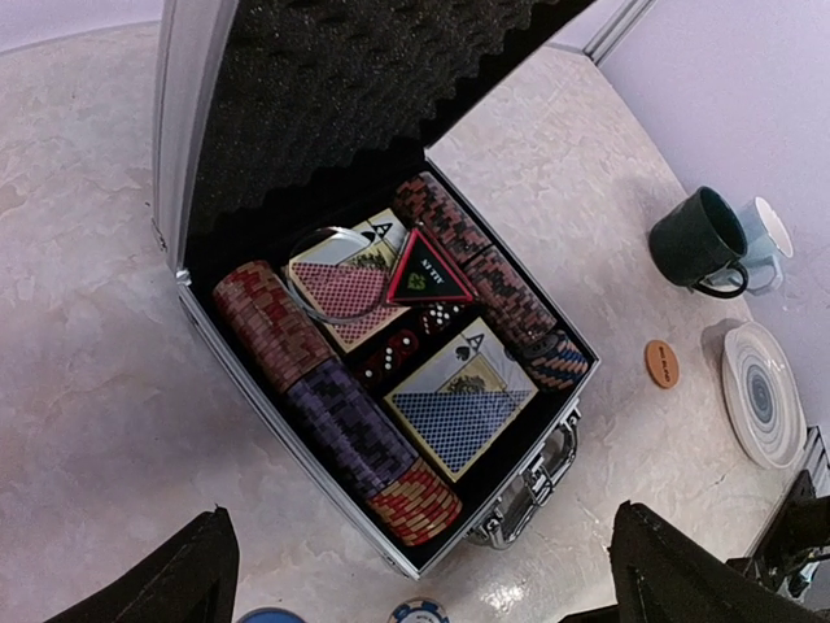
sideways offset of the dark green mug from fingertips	28.8 cm to the right.
